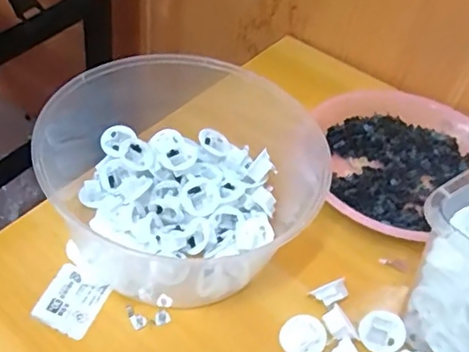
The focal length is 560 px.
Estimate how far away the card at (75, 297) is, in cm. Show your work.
Opposite edges: (75, 267), (41, 322)
Real size ≈ 5.4 cm
Size in the image = √((75 - 41)² + (322 - 267)²) = 65 px
Distance from the camera = focal length · real size / size in the image = 560 · 5.4 / 65 = 46.5 cm
